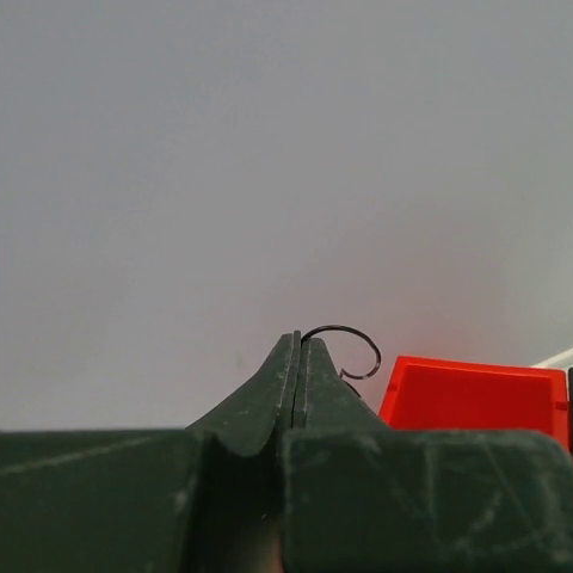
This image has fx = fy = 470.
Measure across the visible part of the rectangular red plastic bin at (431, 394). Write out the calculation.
Actual span ~ 11.8 cm
Edges: (387, 388), (569, 411)
Span in the image = sqrt((569 - 387)**2 + (411 - 388)**2) = 183 px
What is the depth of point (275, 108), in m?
0.265
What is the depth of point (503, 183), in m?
0.337
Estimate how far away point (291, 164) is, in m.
0.283
